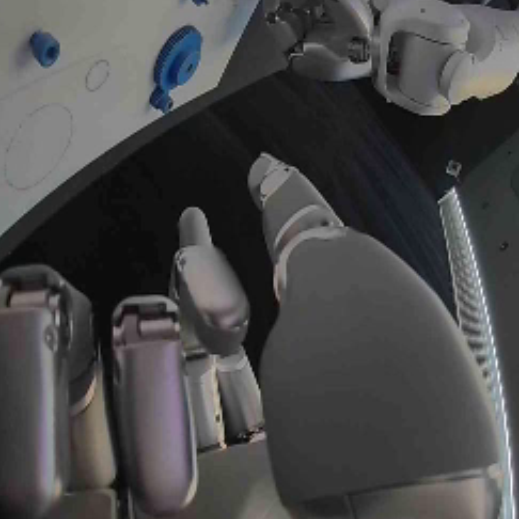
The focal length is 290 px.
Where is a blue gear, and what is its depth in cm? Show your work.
Location: (176, 60)
Opposite edges: (150, 102), (197, 31)
Span in the image = sqrt((197 - 150)**2 + (102 - 31)**2) = 85 px
Real span ~ 7.6 cm
Distance = focal length * real span / span in the image = 290 * 7.6 / 85 = 25.9 cm
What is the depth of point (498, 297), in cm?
144.0
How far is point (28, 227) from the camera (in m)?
0.211
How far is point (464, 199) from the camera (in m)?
2.290
